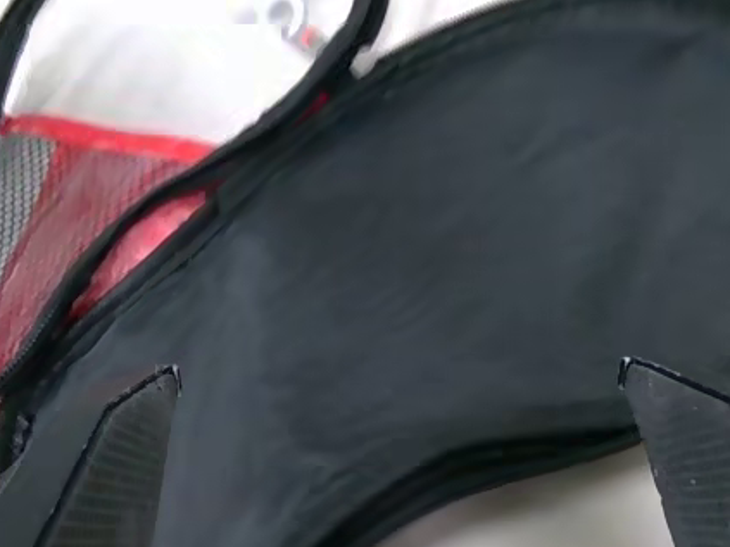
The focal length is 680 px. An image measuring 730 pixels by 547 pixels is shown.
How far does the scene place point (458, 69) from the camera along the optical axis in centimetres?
24.3

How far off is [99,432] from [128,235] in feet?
0.595

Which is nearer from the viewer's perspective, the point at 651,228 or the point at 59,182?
the point at 651,228

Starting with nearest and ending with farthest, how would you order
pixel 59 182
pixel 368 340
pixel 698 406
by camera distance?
pixel 698 406
pixel 368 340
pixel 59 182

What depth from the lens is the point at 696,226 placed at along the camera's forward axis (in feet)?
0.604

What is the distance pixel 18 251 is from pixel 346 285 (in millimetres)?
140

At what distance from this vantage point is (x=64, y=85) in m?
0.320

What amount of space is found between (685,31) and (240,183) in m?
0.153

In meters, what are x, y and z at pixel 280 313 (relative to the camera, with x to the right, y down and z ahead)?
(-0.025, 0.012, 0.196)

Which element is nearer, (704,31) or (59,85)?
(704,31)

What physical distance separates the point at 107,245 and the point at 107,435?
179 millimetres

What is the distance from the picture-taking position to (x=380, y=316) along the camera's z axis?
19.0cm

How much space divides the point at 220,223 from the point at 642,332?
5.36 inches

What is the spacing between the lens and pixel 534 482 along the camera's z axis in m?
0.151

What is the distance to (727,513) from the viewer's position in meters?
0.079

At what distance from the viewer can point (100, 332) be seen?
0.219m

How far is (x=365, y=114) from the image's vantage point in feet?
0.802

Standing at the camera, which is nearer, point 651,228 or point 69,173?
point 651,228

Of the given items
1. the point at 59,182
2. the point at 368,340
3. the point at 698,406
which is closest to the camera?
the point at 698,406

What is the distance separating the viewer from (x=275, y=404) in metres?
0.178

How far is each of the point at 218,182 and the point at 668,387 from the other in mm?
183

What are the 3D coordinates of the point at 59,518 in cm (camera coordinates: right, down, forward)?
(-2.9, 2.3, 6.1)

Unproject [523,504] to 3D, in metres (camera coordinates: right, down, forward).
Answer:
(0.035, 0.051, 0.149)
